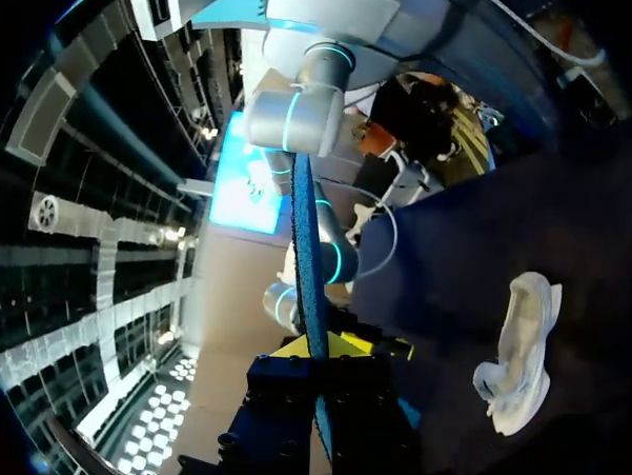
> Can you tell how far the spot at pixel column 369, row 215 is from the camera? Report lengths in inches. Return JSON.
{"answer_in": 72}
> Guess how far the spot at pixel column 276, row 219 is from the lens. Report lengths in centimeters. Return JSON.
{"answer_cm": 205}
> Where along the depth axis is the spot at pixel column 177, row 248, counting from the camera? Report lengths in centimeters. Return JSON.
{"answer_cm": 615}
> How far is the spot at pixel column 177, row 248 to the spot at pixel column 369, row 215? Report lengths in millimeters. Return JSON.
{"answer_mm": 6550}
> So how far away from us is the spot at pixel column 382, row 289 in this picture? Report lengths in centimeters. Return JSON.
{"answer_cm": 82}
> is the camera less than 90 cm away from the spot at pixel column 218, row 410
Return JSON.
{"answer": false}
